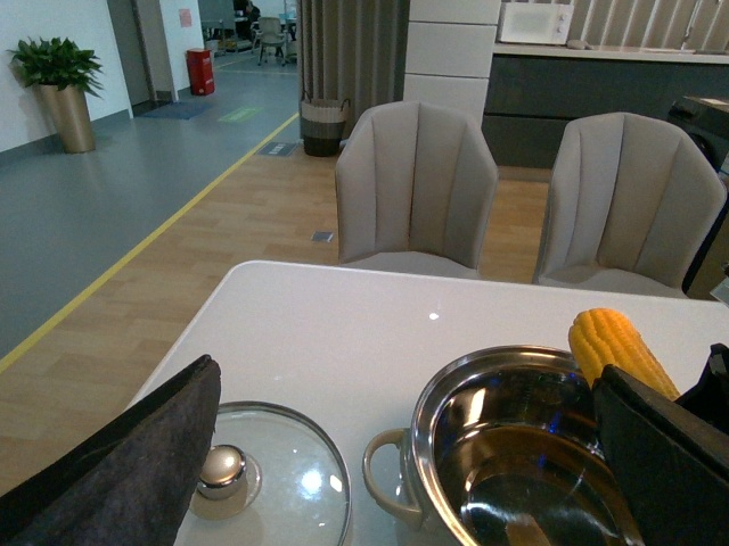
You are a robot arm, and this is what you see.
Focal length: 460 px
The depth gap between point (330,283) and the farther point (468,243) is 0.61 m.
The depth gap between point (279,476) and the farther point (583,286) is 0.90 m.
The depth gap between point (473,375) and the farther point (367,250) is 1.09 m.
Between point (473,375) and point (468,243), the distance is 1.04 m.
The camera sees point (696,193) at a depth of 1.24 m.
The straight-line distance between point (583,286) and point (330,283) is 0.92 m.
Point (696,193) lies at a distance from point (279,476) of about 1.34 m.
